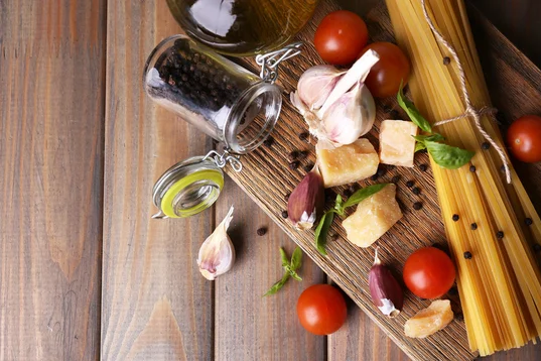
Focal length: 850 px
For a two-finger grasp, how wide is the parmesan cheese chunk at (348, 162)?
2 centimetres
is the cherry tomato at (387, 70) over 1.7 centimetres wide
Yep
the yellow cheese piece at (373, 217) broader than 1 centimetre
Yep
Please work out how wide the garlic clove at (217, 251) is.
2 centimetres
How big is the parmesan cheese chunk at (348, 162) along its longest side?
3 centimetres
